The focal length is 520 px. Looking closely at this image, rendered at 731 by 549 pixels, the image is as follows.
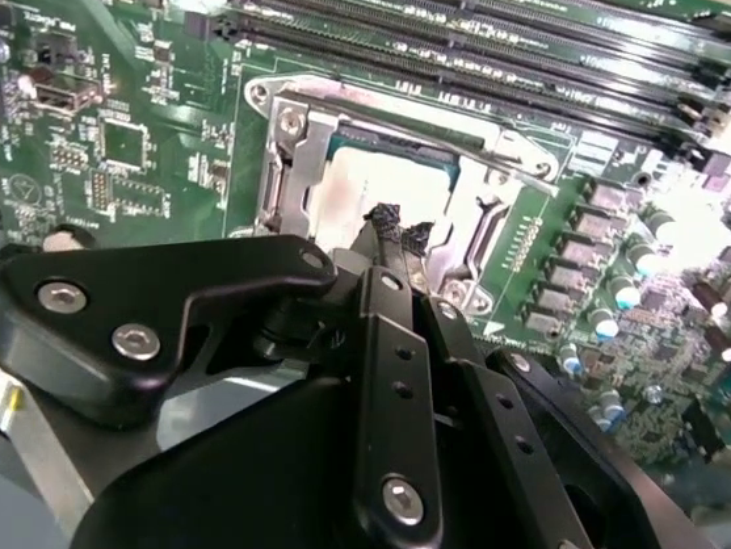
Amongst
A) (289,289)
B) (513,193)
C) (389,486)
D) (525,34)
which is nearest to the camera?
(389,486)

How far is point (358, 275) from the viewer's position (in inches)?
5.02

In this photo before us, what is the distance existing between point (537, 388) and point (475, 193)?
0.077 m

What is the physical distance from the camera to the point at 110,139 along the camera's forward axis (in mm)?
179

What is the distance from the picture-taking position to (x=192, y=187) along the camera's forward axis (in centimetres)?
18.6

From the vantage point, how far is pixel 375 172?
16.8 centimetres

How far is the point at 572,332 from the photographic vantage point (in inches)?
8.04

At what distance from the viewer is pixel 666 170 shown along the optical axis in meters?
0.168

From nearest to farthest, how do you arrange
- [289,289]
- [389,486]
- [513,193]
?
[389,486]
[289,289]
[513,193]

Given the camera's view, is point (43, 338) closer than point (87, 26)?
Yes

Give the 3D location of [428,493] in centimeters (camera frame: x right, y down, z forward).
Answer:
(0.8, 2.7, 6.5)

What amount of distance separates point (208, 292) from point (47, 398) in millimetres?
29

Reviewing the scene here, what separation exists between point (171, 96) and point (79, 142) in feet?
0.135

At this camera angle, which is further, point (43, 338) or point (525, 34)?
point (525, 34)

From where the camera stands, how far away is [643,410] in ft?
0.728

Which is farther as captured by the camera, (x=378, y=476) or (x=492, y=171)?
(x=492, y=171)

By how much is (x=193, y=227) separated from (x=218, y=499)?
0.491 feet

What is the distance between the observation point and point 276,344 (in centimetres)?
10.8

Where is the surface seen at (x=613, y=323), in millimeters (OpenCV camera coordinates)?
(90, 18, 191)

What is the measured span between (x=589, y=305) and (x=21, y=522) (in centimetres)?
20.6

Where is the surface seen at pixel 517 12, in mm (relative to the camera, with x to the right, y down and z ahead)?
(42, -72, 146)

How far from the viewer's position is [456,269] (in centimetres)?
18.8
